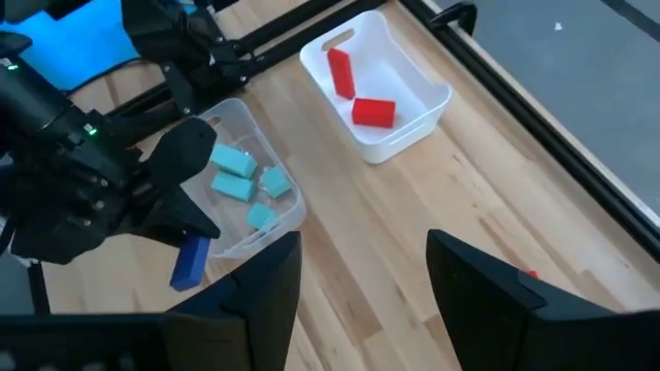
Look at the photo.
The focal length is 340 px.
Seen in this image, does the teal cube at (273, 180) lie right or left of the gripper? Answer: left
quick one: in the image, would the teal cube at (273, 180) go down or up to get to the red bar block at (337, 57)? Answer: up
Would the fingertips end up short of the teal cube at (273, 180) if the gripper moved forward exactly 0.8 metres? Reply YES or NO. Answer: NO
